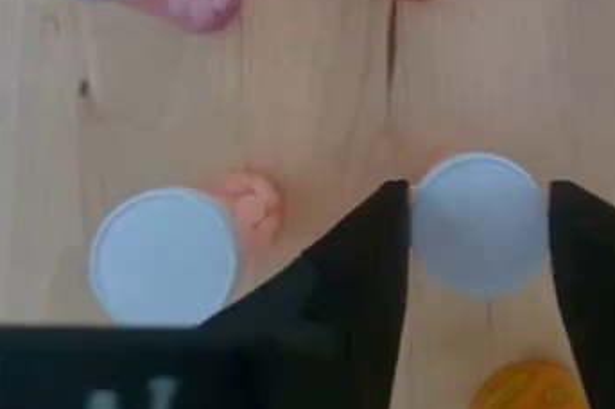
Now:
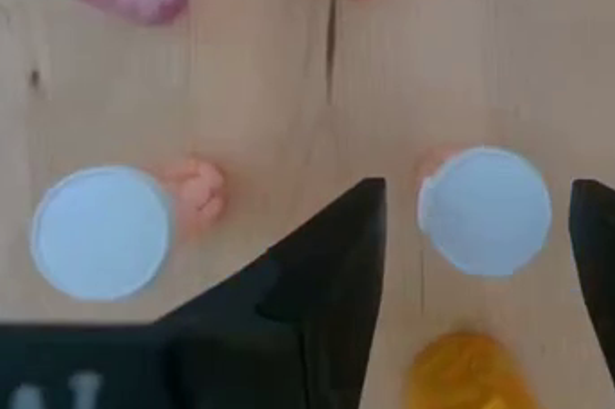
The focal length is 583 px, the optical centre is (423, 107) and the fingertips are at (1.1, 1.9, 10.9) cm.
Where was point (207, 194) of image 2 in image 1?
[262, 211]
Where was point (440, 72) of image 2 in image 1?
[508, 81]
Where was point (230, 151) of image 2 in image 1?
[285, 165]
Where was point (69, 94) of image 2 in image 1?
[120, 105]
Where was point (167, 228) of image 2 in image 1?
[234, 252]
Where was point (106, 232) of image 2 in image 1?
[169, 258]
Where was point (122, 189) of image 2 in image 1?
[186, 211]
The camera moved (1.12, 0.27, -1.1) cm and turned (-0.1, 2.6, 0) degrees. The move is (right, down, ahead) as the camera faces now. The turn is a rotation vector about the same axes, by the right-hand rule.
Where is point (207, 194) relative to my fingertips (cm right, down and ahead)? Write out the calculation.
Match in image 1: (262, 211)
Lens distortion: small
With the camera's turn undone = (262, 211) rotated by (0.1, -2.6, 0) degrees = (233, 211)
Parallax in x = 233 − 207 = 26 px
Pixels from centre = 233 − 423 = -190 px
Depth = (focal length × move right − pixels from centre × move ahead) ÷ parallax = (583 × 1.12 − (-190) × (-1.1)) ÷ 26 = (652.96 − 209) ÷ 26 = 443.96 ÷ 26 = 17.1 cm
Right of the camera = (x − centre x) × depth ÷ focal length = (207 − 423) × 17.1 ÷ 583 = -6.3 cm
Down from the camera = (y − centre y) × depth ÷ focal length = (194 − 107) × 17.1 ÷ 583 = 2.6 cm
Offset = (right, down, depth) − fingertips = (-6.3, 2.6, 17.1) − (1.1, 1.9, 10.9) = (-7.4, 0.7, 6.2) cm
If I closed now, would that point be between the fingertips? no
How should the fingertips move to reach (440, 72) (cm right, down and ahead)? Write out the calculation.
Match in image 1: (508, 81)
Lens distortion: small
With the camera's turn undone = (508, 81) rotated by (0.1, -2.6, 0) degrees = (481, 80)
Parallax in x = 481 − 440 = 41 px
Pixels from centre = 481 − 423 = 58 px
Depth = (focal length × move right − pixels from centre × move ahead) ÷ parallax = (583 × 1.12 − 58 × (-1.1)) ÷ 41 = (652.96 − (-63.8)) ÷ 41 = 716.76 ÷ 41 = 17.5 cm
Right of the camera = (x − centre x) × depth ÷ focal length = (440 − 423) × 17.5 ÷ 583 = 0.5 cm
Down from the camera = (y − centre y) × depth ÷ focal length = (72 − 107) × 17.5 ÷ 583 = -1.1 cm
Offset = (right, down, depth) − fingertips = (0.5, -1.1, 17.5) − (1.1, 1.9, 10.9) = (-0.6, -3.0, 6.6) cm
If I closed now, would that point be between the fingertips? no
